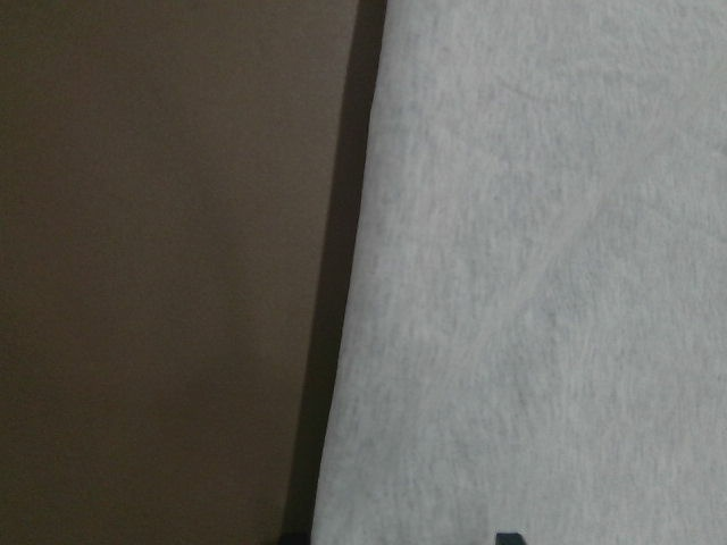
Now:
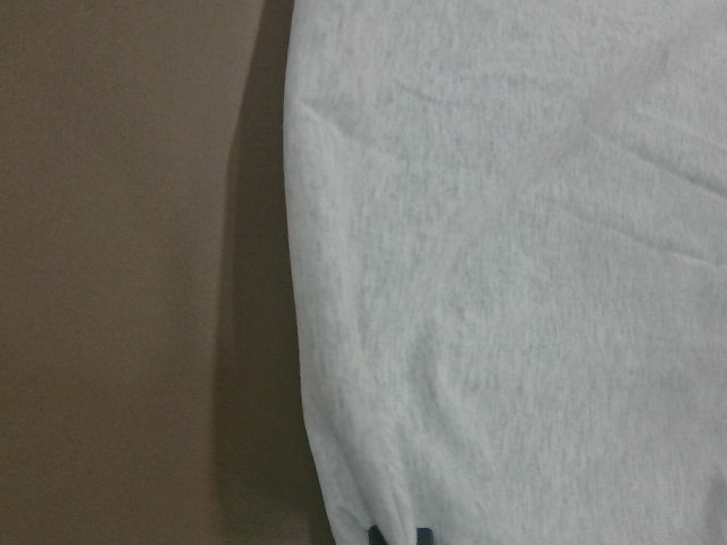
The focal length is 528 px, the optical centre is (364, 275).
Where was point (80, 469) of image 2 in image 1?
[195, 477]
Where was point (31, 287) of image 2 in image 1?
[147, 292]
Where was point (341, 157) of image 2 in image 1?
[444, 157]
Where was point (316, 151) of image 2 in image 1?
[421, 152]
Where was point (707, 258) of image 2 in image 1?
out of view
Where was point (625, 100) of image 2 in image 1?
[713, 96]
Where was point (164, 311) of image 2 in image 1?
[273, 316]
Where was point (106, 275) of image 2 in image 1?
[218, 279]
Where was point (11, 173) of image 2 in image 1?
[127, 175]
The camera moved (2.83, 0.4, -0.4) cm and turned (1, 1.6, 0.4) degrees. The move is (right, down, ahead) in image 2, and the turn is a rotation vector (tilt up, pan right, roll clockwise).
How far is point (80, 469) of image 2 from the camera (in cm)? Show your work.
In image 1: (195, 477)
Lens distortion: small
With the camera's turn undone = (195, 477) rotated by (-1, -1.6, -0.4) degrees = (179, 491)
Shift in x = 179 - 80 = 99 px
Pixels from centre = 179 - 364 = -185 px
Depth = (focal length × move right - pixels from centre × move ahead) / shift = (528 × 2.83 - (-185) × (-0.4)) / 99 = (1494.24 - 74) / 99 = 1420.24 / 99 = 14.3 cm
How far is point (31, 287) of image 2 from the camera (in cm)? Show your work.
In image 1: (147, 292)
Lens distortion: small
With the camera's turn undone = (147, 292) rotated by (-1, -1.6, -0.4) degrees = (130, 303)
Shift in x = 130 - 31 = 99 px
Pixels from centre = 130 - 364 = -234 px
Depth = (focal length × move right - pixels from centre × move ahead) / shift = (528 × 2.83 - (-234) × (-0.4)) / 99 = (1494.24 - 93.6) / 99 = 1400.64 / 99 = 14.1 cm
